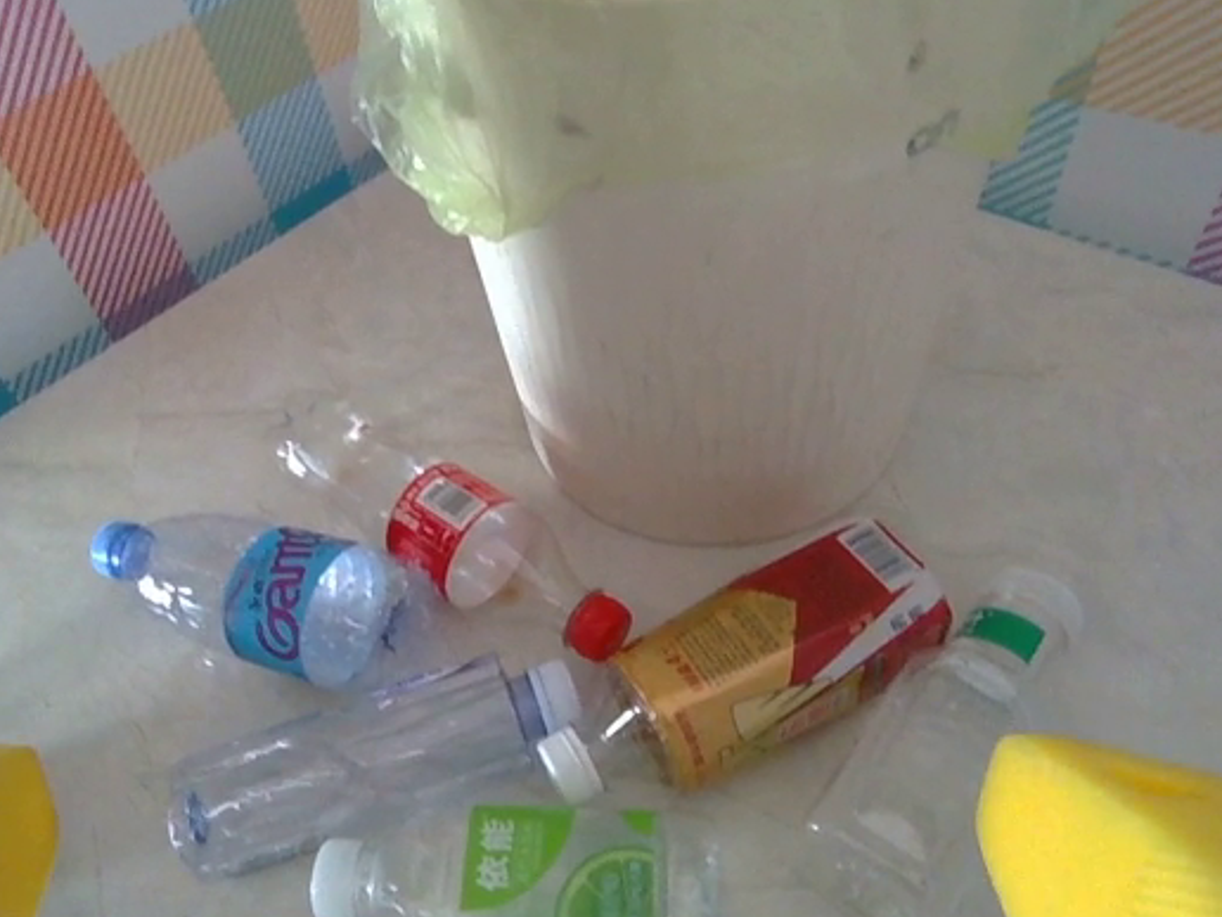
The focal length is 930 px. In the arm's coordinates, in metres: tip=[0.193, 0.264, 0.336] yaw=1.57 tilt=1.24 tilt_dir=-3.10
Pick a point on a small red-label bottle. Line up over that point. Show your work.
Small red-label bottle: pixel (451, 531)
Spot straight below the gripper: below the picture
Gap right in the picture: about -0.064 m
Gap up in the picture: about 0.247 m
Picture right, in the arm's axes = (cos(yaw), sin(yaw)) = (cos(1.57), sin(1.57)) = (0.001, 1.000)
Picture up, in the arm's axes = (-sin(yaw), cos(yaw)) = (-1.000, 0.001)
Move = gap right * picture right + gap up * picture up = -0.064 * (0.001, 1.000) + 0.247 * (-1.000, 0.001) = (-0.247, -0.064) m
Goal = tip + move = (0.193, 0.264) + (-0.247, -0.064) = (-0.054, 0.200) m
Distance to move = sqrt((-0.247)^2 + (-0.064)^2) = 0.255 m
Lined up to begin with (within 0.02 m)? 0.255 >= 0.02, so no
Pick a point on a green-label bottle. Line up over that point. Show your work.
Green-label bottle: pixel (534, 887)
Spot straight below the gripper: below the picture
Gap right in the picture: about -0.029 m
Gap up in the picture: about 0.082 m
Picture right, in the arm's axes = (cos(yaw), sin(yaw)) = (cos(1.57), sin(1.57)) = (0.001, 1.000)
Picture up, in the arm's axes = (-sin(yaw), cos(yaw)) = (-1.000, 0.001)
Move = gap right * picture right + gap up * picture up = -0.029 * (0.001, 1.000) + 0.082 * (-1.000, 0.001) = (-0.082, -0.029) m
Goal = tip + move = (0.193, 0.264) + (-0.082, -0.029) = (0.111, 0.235) m
Distance to move = sqrt((-0.082)^2 + (-0.029)^2) = 0.087 m
Lined up to begin with (within 0.02 m)? 0.087 >= 0.02, so no
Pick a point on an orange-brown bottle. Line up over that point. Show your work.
Orange-brown bottle: pixel (782, 638)
Spot straight below the gripper: below the picture
Gap right in the picture: about 0.078 m
Gap up in the picture: about 0.169 m
Picture right, in the arm's axes = (cos(yaw), sin(yaw)) = (cos(1.57), sin(1.57)) = (0.001, 1.000)
Picture up, in the arm's axes = (-sin(yaw), cos(yaw)) = (-1.000, 0.001)
Move = gap right * picture right + gap up * picture up = 0.078 * (0.001, 1.000) + 0.169 * (-1.000, 0.001) = (-0.169, 0.078) m
Goal = tip + move = (0.193, 0.264) + (-0.169, 0.078) = (0.024, 0.342) m
Distance to move = sqrt((-0.169)^2 + 0.078^2) = 0.186 m
Lined up to begin with (within 0.02 m)? 0.186 >= 0.02, so no
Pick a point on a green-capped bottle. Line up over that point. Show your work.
Green-capped bottle: pixel (936, 745)
Spot straight below the gripper: below the picture
Gap right in the picture: about 0.140 m
Gap up in the picture: about 0.142 m
Picture right, in the arm's axes = (cos(yaw), sin(yaw)) = (cos(1.57), sin(1.57)) = (0.001, 1.000)
Picture up, in the arm's axes = (-sin(yaw), cos(yaw)) = (-1.000, 0.001)
Move = gap right * picture right + gap up * picture up = 0.140 * (0.001, 1.000) + 0.142 * (-1.000, 0.001) = (-0.142, 0.140) m
Goal = tip + move = (0.193, 0.264) + (-0.142, 0.140) = (0.051, 0.404) m
Distance to move = sqrt((-0.142)^2 + 0.140^2) = 0.199 m
Lined up to begin with (within 0.02 m)? 0.199 >= 0.02, so no
